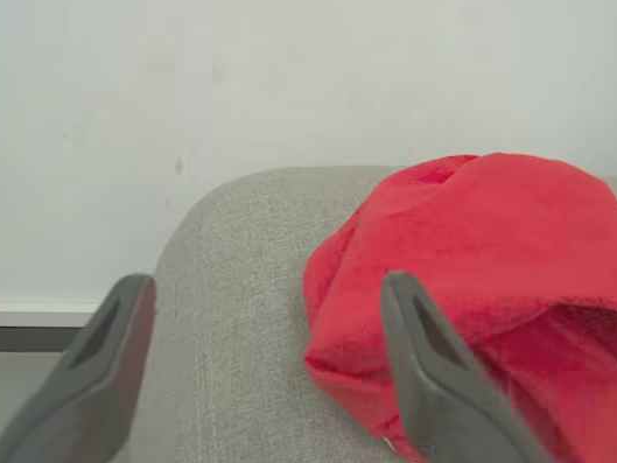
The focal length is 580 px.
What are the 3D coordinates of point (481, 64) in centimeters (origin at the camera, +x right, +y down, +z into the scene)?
(15.7, -15.1, 53.1)

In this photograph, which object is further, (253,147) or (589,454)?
(253,147)

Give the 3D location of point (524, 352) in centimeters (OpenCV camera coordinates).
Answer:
(7.3, 4.1, 19.1)

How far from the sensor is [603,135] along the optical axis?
1.927ft

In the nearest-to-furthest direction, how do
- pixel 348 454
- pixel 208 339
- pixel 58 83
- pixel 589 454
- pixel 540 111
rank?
pixel 589 454, pixel 348 454, pixel 208 339, pixel 58 83, pixel 540 111

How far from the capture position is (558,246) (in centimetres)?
18.7

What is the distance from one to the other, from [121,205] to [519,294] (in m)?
0.463

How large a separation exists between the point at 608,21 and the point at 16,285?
63.3cm

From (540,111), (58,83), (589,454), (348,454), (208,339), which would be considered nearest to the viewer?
(589,454)

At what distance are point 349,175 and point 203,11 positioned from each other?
0.634 feet

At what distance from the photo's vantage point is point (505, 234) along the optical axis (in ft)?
0.652

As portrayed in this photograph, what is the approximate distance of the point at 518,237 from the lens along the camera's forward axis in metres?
0.196

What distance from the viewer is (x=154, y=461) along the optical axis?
0.837 ft

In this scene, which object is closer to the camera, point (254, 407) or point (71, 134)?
point (254, 407)

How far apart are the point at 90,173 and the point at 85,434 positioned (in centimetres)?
49.6

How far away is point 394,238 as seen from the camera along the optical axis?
0.696 feet

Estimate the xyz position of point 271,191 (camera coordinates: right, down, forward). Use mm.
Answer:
(-25, -26, 376)

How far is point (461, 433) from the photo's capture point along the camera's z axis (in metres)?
0.075

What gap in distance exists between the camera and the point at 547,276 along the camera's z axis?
0.569 feet

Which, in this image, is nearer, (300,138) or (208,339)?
(208,339)

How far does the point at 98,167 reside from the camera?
0.533 meters

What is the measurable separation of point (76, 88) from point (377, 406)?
1.359ft

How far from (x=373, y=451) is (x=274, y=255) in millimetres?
133
